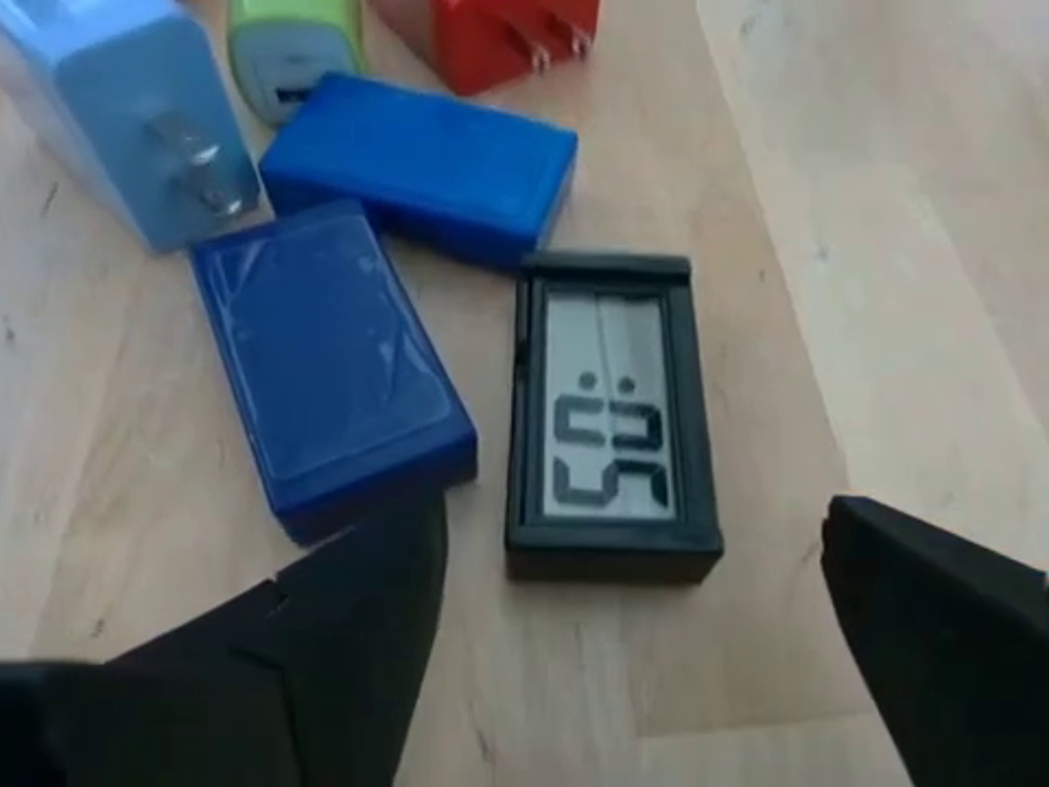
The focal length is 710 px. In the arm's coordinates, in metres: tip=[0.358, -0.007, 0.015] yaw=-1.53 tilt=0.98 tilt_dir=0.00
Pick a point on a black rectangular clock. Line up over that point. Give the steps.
Black rectangular clock: pixel (610, 488)
Spot straight below the gripper: (626, 532)
Offset right in the picture ≈ -0.002 m
Offset up in the picture ≈ 0.007 m
Picture right, in the arm's axes = (cos(yaw), sin(yaw)) = (cos(-1.53), sin(-1.53)) = (0.041, -0.999)
Picture up, in the arm's axes = (-sin(yaw), cos(yaw)) = (0.999, 0.041)
Move = offset right × picture right + offset up × picture up = -0.002 × (0.041, -0.999) + 0.007 × (0.999, 0.041) = (0.007, 0.002) m
Goal = tip + move = (0.358, -0.007) + (0.007, 0.002) = (0.365, -0.005) m
Distance to move = √(0.007² + 0.002²) = 0.007 m
Lined up already (within 0.02 m)? 0.007 < 0.02, so yes
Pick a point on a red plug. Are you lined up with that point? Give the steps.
Red plug: pixel (488, 42)
Spot straight below the gripper: (626, 532)
Offset right in the picture ≈ -0.030 m
Offset up in the picture ≈ 0.128 m
Picture right, in the arm's axes = (cos(yaw), sin(yaw)) = (cos(-1.53), sin(-1.53)) = (0.041, -0.999)
Picture up, in the arm's axes = (-sin(yaw), cos(yaw)) = (0.999, 0.041)
Move = offset right × picture right + offset up × picture up = -0.030 × (0.041, -0.999) + 0.128 × (0.999, 0.041) = (0.127, 0.035) m
Goal = tip + move = (0.358, -0.007) + (0.127, 0.035) = (0.485, 0.028) m
Distance to move = √(0.127² + 0.035²) = 0.132 m
Lined up (within 0.02 m)? 0.132 ≥ 0.02, so no
